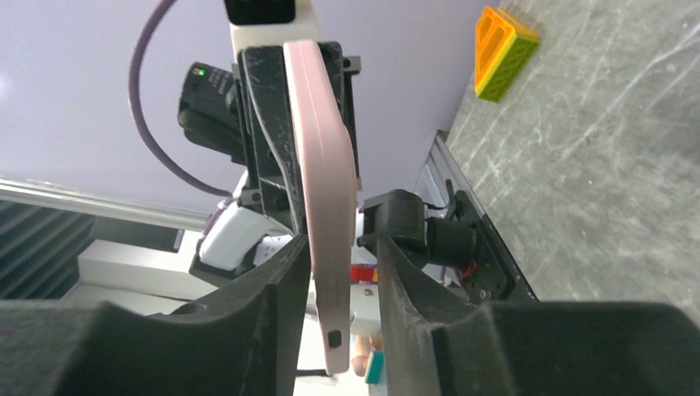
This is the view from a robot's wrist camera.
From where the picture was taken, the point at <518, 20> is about 47.9 centimetres away.
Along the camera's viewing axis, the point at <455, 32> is 60.1 centimetres out.
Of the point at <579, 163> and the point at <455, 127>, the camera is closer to the point at <579, 163>.
